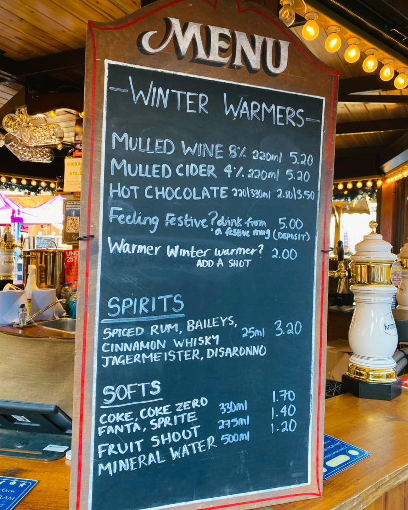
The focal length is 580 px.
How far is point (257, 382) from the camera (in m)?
1.300
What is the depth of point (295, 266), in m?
1.327
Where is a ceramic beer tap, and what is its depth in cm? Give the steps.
Location: (372, 322)
Endpoints: (372, 221), (372, 397)
Size in pixels = 397 − 221 = 176 px
Actual size ≈ 50.5 cm
Distance from the camera = focal length × actual size / size in pixels = 580 × 50.5 / 176 = 166.4 cm
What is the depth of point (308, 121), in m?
1.335
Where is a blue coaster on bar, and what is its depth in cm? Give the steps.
Location: (340, 455)
Endpoints: (323, 461), (364, 449)
Size in pixels = √((364 − 323)² + (461 − 449)²) = 43 px
Actual size ≈ 10.5 cm
Distance from the camera = focal length × actual size / size in pixels = 580 × 10.5 / 43 = 141.6 cm
